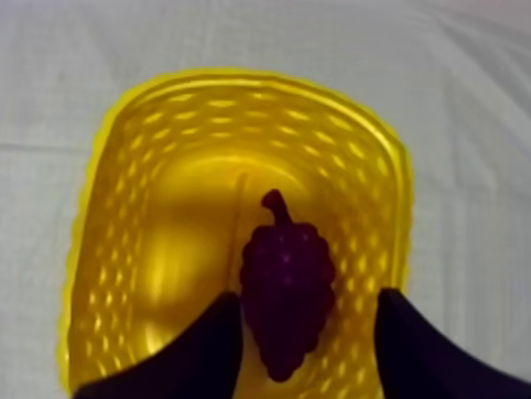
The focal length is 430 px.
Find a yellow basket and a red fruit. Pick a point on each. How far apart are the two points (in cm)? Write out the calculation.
Yellow basket: at (217, 136), depth ≈ 29.6 cm
Red fruit: at (286, 276), depth ≈ 26.8 cm
Offset in the image plane ≈ 10.8 cm
Depth offset = 29.6 − 26.8 = 2.8 cm
Straight-line distance = √(offset in the image plane² + depth offset²) = √(10.8² + 2.8²) = 11.2 cm
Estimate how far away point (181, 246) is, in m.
0.298
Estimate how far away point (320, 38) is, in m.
0.362
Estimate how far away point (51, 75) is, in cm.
29.8
